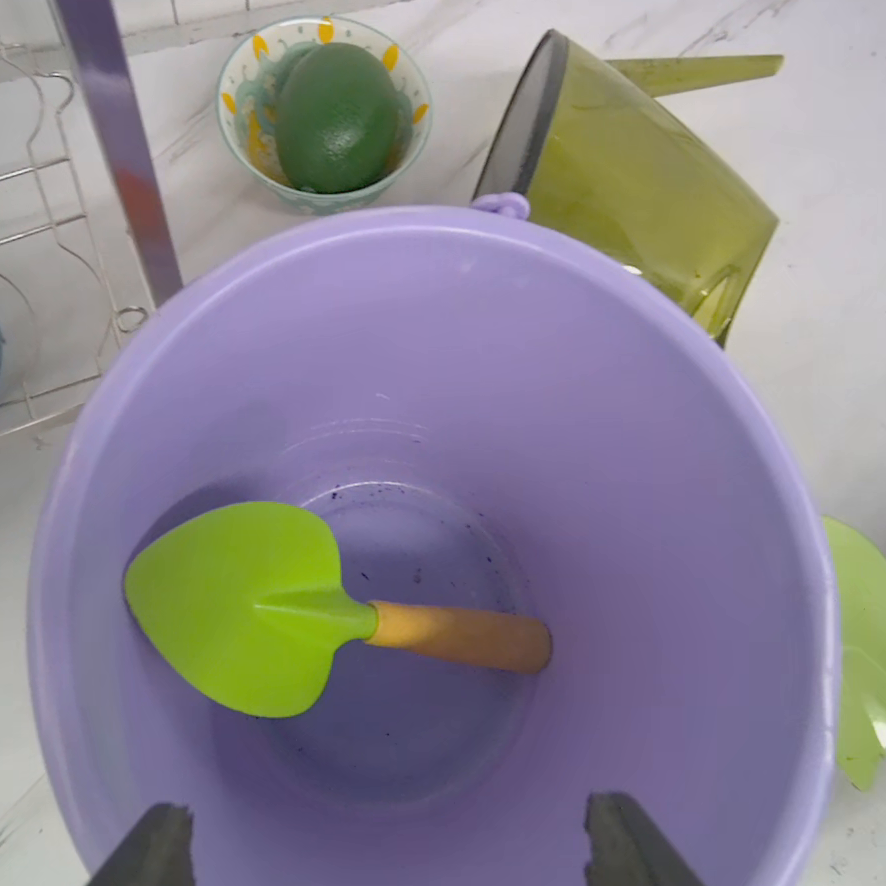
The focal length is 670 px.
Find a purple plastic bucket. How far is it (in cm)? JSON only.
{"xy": [672, 467], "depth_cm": 21.7}
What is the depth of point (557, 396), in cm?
24.2
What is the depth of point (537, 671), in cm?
31.4
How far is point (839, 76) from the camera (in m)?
0.50
